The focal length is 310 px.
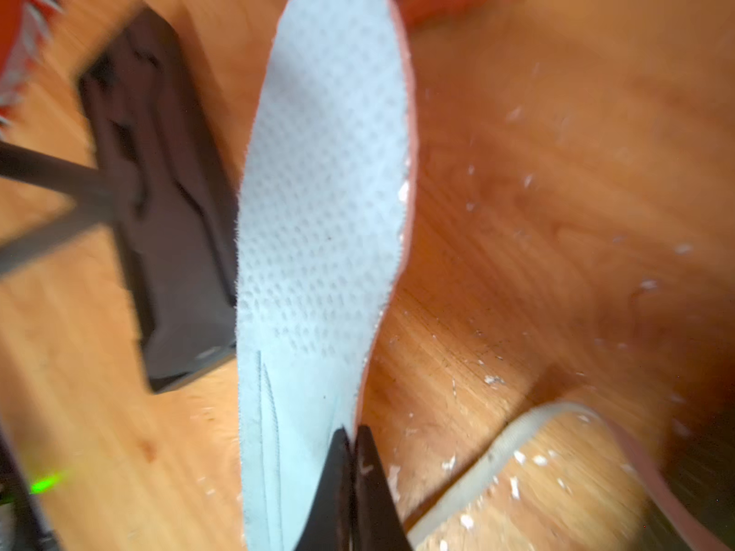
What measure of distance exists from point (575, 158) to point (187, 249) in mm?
213

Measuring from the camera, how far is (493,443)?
0.491 ft

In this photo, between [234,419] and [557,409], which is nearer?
[557,409]

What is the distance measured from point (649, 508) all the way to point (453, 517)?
0.256 ft

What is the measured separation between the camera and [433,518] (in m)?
0.155

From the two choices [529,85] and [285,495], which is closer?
[285,495]

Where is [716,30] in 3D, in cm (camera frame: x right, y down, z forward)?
(14.7, -9.6, 13.5)

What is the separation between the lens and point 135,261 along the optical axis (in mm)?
197

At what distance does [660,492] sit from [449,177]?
0.150 m

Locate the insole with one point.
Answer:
(322,214)

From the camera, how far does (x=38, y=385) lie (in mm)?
259

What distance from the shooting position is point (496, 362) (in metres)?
0.152

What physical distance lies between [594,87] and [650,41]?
0.027 meters

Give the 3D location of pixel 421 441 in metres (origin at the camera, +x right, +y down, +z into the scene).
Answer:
(0.027, 0.078, 0.159)

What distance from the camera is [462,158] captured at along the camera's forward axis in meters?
0.162

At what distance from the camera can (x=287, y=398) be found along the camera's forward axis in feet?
0.371

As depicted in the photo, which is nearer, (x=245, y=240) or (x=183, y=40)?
(x=245, y=240)

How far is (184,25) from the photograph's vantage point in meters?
0.235
